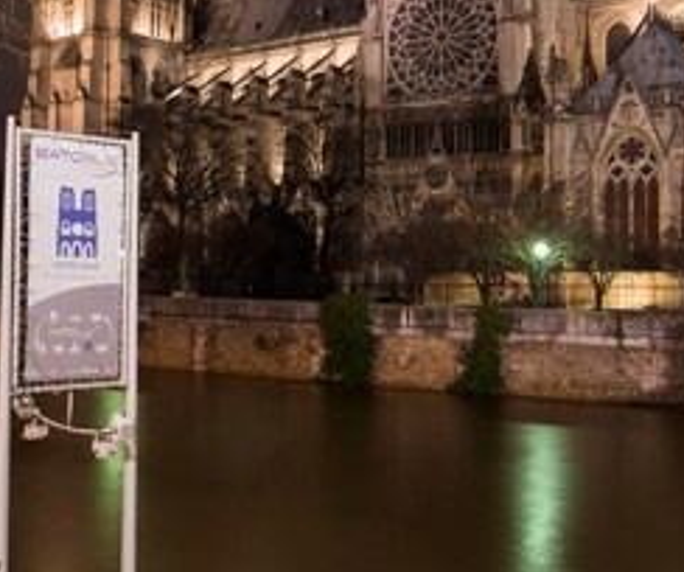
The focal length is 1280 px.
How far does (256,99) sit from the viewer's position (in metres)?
61.0

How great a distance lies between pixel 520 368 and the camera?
103 feet

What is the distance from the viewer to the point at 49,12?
71712 millimetres

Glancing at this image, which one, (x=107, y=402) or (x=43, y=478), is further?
(x=107, y=402)

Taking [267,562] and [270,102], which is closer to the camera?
[267,562]

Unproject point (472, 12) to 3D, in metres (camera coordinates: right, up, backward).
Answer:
(5.56, 11.79, -55.45)

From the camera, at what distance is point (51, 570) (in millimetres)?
12998

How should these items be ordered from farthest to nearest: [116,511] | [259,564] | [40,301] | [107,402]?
[107,402] > [116,511] > [259,564] > [40,301]

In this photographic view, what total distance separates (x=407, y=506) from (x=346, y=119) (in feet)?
133

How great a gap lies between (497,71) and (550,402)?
25.6 metres

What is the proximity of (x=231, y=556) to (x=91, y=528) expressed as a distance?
7.78ft

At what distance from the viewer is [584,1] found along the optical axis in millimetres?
57549

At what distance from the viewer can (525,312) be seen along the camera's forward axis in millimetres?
31483

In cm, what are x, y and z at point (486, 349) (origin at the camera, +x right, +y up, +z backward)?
(340, -148, -3147)

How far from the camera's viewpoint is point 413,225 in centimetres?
4481

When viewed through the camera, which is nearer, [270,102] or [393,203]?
[393,203]

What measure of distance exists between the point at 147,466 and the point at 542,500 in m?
6.07

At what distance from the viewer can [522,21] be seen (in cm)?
5262

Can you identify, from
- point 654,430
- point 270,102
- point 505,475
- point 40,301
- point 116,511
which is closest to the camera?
point 40,301

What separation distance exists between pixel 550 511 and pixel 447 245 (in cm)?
2555

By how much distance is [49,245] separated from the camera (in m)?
6.20

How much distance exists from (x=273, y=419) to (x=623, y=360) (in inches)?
328

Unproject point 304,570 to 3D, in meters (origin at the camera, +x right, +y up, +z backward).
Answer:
(-0.41, -2.90, -13.39)
